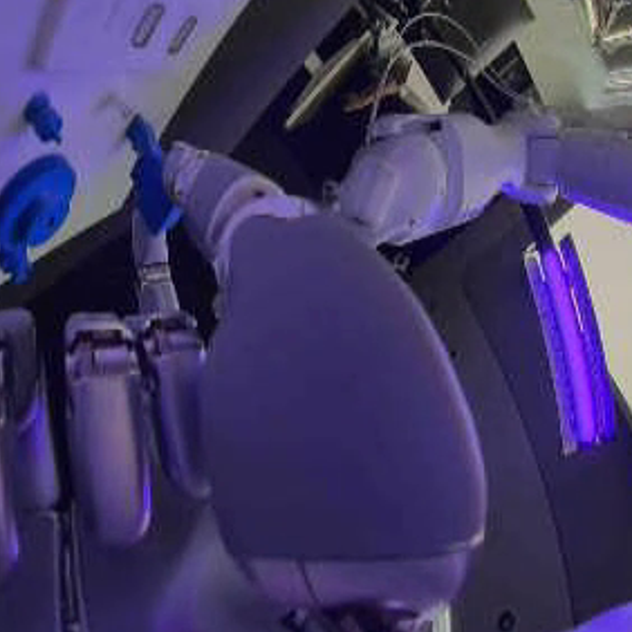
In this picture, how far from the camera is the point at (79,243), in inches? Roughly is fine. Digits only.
11
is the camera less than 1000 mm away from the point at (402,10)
Yes
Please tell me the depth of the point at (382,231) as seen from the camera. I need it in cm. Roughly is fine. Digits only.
25
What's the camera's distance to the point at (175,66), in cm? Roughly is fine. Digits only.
16
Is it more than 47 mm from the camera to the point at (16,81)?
Yes
